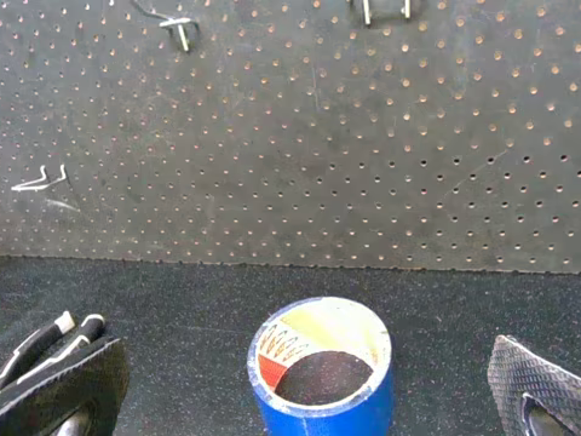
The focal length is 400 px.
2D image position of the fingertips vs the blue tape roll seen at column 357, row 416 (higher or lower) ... Higher
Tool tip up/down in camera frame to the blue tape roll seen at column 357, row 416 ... Down
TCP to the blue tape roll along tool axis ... 6.1 centimetres
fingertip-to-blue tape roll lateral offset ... 2.4 centimetres to the right
